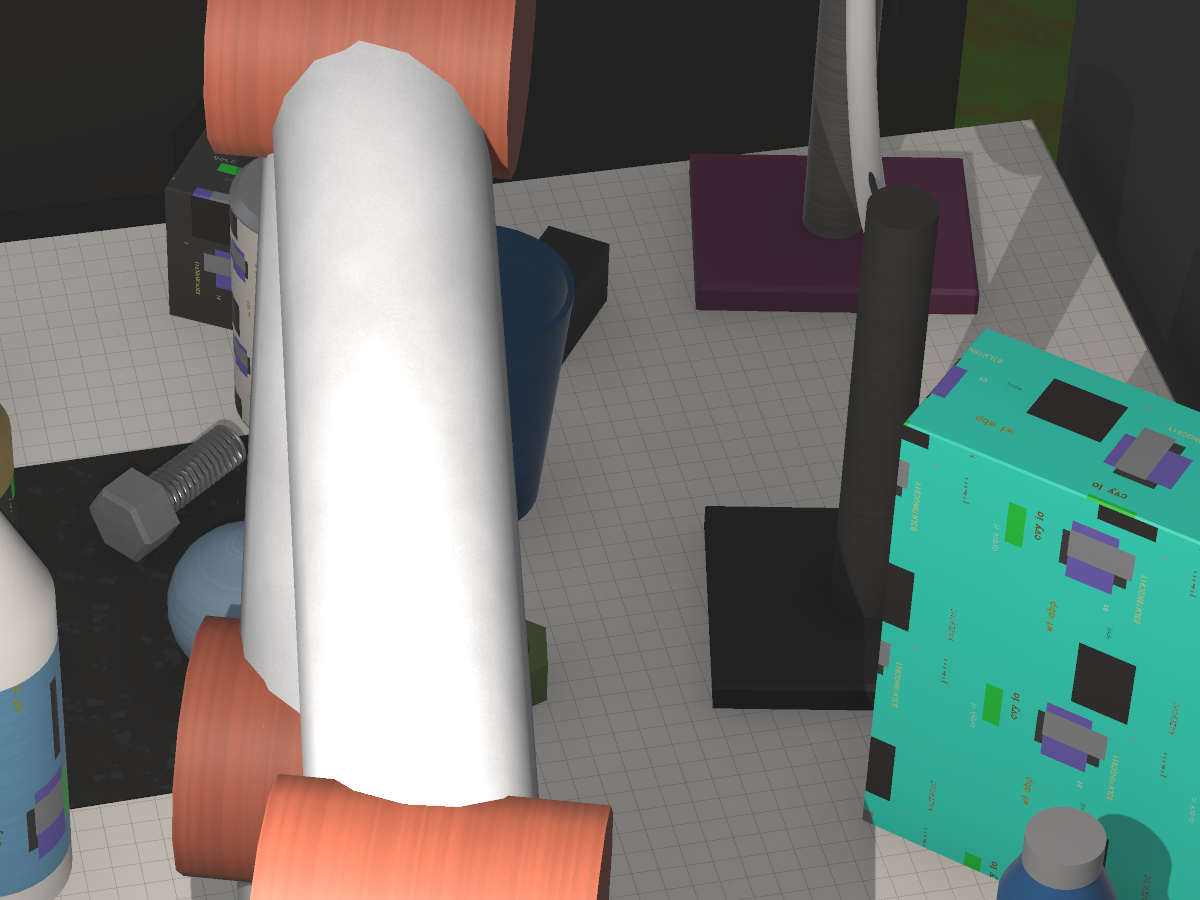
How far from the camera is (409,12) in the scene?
1.440 metres

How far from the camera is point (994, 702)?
5.602 feet

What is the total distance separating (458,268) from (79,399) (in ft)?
1.923

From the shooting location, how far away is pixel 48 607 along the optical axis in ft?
5.420

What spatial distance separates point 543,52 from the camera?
7.275 ft

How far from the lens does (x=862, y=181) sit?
186.3 centimetres

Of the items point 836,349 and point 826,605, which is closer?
point 826,605

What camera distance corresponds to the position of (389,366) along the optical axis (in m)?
1.383

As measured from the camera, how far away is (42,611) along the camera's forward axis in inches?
64.89

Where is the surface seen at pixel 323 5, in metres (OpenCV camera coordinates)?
(-0.089, -0.143, 1.442)

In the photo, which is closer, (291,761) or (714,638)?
(291,761)

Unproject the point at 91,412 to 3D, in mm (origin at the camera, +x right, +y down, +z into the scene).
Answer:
(-223, -16, 1958)

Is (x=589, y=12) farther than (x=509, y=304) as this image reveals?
Yes

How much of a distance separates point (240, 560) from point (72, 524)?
0.136 m

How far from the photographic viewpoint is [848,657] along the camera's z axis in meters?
1.836

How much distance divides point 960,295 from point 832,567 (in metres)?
0.197

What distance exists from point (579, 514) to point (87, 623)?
0.218 metres

